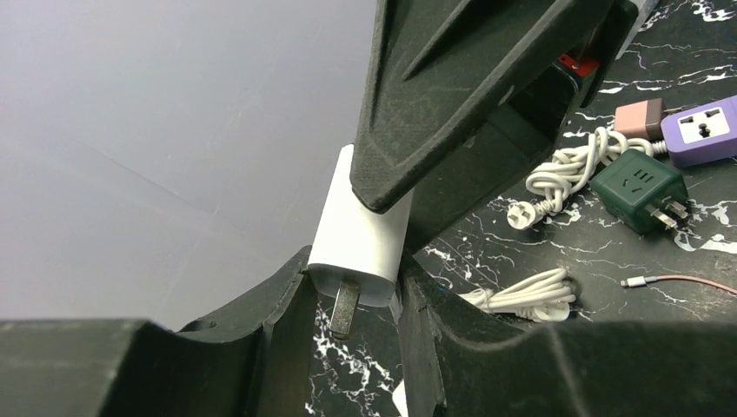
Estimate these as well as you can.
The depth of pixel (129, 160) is 55 centimetres.
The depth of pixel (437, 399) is 7 centimetres.
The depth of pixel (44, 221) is 51 centimetres.
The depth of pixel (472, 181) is 15 centimetres.
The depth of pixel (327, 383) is 60 centimetres.
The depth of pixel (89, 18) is 50 centimetres.
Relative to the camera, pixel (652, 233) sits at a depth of 39 centimetres.
